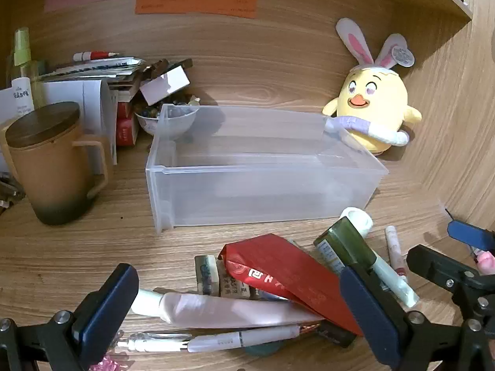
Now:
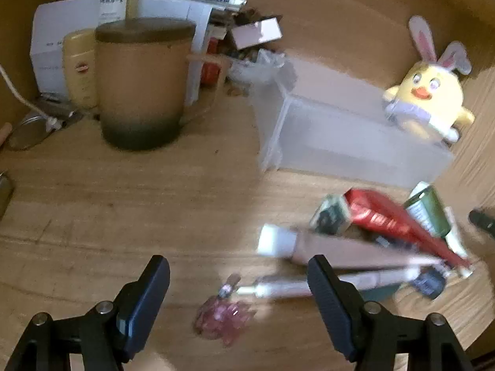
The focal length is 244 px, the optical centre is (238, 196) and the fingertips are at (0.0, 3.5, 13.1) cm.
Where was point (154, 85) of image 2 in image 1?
[52, 174]
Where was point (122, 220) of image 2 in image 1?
[46, 287]
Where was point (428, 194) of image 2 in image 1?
[338, 228]
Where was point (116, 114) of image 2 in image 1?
[35, 200]
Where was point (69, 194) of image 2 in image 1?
[13, 266]
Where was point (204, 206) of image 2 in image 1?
[103, 272]
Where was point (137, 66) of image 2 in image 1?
[34, 163]
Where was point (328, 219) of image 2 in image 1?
[203, 278]
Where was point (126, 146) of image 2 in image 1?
[51, 222]
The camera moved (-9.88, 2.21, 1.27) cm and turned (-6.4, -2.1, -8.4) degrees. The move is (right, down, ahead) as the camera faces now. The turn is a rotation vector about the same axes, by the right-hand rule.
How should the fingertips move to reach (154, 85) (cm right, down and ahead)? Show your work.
Same point in image 1: (52, 174)
Lens distortion: too large to triangulate
Estimated depth: about 17.2 cm
Right of the camera: about -6.7 cm
Down from the camera: about -9.0 cm
From the fingertips = (right, down, depth) - fingertips = (-6.7, -9.0, 17.2) - (0.0, 3.5, 13.1) = (-6.7, -12.5, 4.1) cm
Would closing now pinch that exact spot? no
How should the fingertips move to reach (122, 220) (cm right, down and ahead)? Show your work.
Same point in image 1: (46, 287)
Lens distortion: too large to triangulate
Estimated depth: about 16.5 cm
Right of the camera: about -8.6 cm
Down from the camera: about 1.7 cm
From the fingertips = (right, down, depth) - fingertips = (-8.6, 1.7, 16.5) - (0.0, 3.5, 13.1) = (-8.6, -1.8, 3.4) cm
Would closing now pinch that exact spot? no
